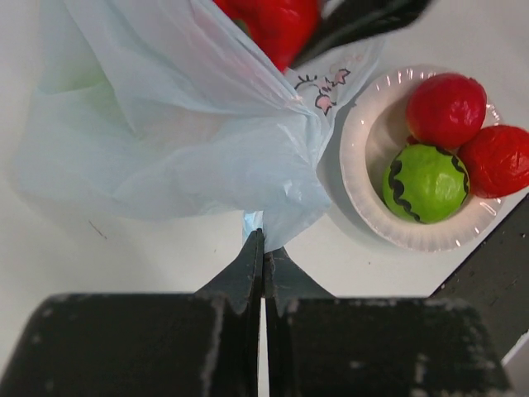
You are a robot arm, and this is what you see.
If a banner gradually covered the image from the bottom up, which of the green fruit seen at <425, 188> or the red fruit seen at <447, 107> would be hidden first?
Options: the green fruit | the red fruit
the green fruit
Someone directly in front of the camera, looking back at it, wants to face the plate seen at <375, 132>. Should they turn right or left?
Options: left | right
left
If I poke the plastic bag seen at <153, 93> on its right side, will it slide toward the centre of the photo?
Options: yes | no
no
